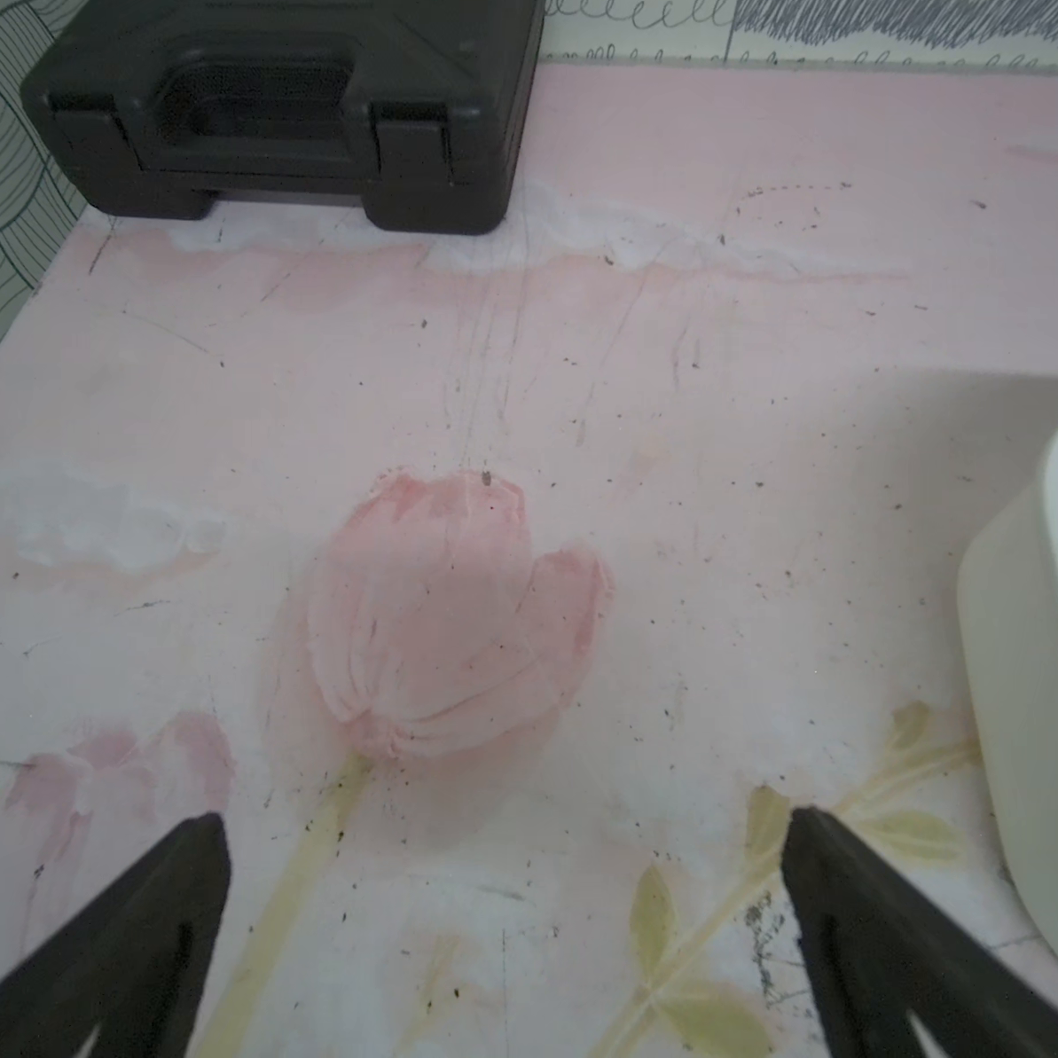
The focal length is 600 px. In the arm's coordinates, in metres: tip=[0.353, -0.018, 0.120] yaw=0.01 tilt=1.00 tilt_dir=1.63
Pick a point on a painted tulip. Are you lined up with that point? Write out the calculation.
Painted tulip: at (448, 620)
Spot straight below the gripper: (532, 868)
Error right in the picture ≈ -0.029 m
Error up in the picture ≈ 0.074 m
Picture right, in the arm's axes = (cos(yaw), sin(yaw)) = (cos(0.01), sin(0.01)) = (1.000, 0.010)
Picture up, in the arm's axes = (-sin(yaw), cos(yaw)) = (-0.010, 1.000)
Move = error right × picture right + error up × picture up = -0.029 × (1.000, 0.010) + 0.074 × (-0.010, 1.000) = (-0.030, 0.074) m
Goal = tip + move = (0.353, -0.018) + (-0.030, 0.074) = (0.323, 0.056) m
Distance to move = √((-0.030)² + 0.074²) = 0.080 m
Lined up (within 0.02 m)? 0.080 ≥ 0.02, so no
